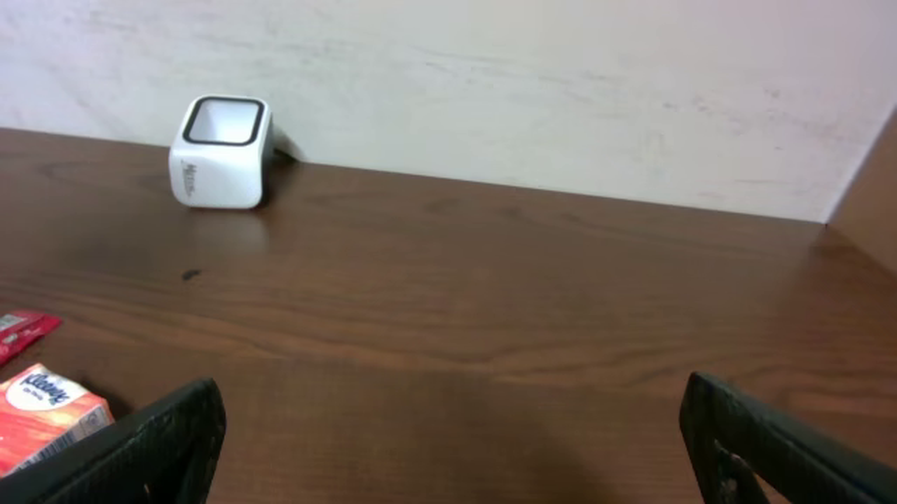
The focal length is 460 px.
If you convert top-origin pixel y to y-up coordinates using y' = height - y, which has the larger y', the small orange packet at column 53, row 413 or the white barcode scanner at column 222, row 147?
The white barcode scanner.
Which half of the picture (left or right) would you mask so that the white barcode scanner at column 222, row 147 disappears?
Left.
A list sorted from nearest to farthest from the camera puts the small orange packet at column 53, row 413 before the white barcode scanner at column 222, row 147. Is that order correct or wrong?
Correct.
Which edge of the image, right or left, is the gripper closer to than the white barcode scanner at column 222, row 147 is?
Right.
Would the camera flash's light be weaker by the time it reached the small orange packet at column 53, row 413 than at the white barcode scanner at column 222, row 147?
No.
